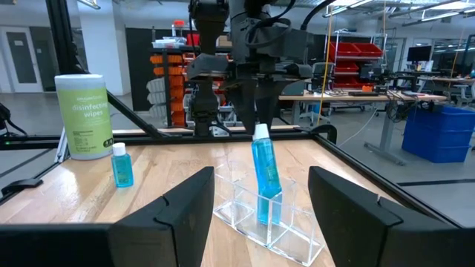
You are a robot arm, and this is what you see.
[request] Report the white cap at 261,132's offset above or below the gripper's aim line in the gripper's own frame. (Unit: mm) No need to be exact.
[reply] down 55
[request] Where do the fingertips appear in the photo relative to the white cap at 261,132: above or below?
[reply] Below.
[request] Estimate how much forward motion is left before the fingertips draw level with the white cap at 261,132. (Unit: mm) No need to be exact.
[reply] 210
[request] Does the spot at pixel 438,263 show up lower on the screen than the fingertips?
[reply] Yes.
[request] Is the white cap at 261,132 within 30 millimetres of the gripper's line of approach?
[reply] No.
